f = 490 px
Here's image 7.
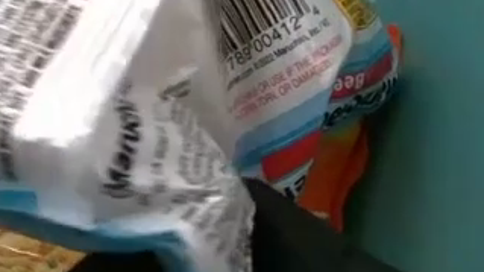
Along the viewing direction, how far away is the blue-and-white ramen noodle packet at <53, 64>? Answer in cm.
It's roughly 7 centimetres from the lens.

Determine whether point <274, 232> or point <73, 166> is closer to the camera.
Should be point <73, 166>.

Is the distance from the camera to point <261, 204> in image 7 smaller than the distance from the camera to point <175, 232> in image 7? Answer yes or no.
no

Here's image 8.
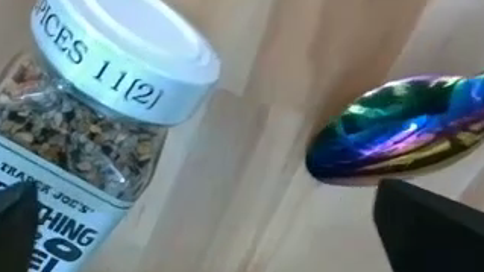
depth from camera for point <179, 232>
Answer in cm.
Roughly 17 centimetres.

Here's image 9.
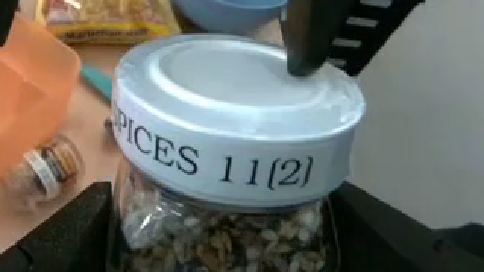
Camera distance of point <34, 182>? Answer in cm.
That's 34 centimetres.

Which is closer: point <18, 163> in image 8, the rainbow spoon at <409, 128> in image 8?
Going with point <18, 163> in image 8.

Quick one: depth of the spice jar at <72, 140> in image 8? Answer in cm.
11 centimetres, roughly.

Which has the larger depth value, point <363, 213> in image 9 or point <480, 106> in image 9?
That would be point <480, 106> in image 9.

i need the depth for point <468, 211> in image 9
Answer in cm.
Depth: 173 centimetres.

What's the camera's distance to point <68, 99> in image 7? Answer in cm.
6 centimetres, roughly.

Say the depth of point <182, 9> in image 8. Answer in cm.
It's roughly 13 centimetres from the lens.

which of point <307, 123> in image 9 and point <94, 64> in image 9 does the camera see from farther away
It would be point <94, 64> in image 9.

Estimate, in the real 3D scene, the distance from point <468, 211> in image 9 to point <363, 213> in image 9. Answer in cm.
179 centimetres

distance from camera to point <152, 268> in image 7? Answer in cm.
Maybe 7 centimetres.

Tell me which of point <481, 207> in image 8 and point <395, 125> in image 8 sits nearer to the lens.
Should be point <395, 125> in image 8.

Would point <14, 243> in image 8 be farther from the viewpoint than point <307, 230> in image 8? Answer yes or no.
no

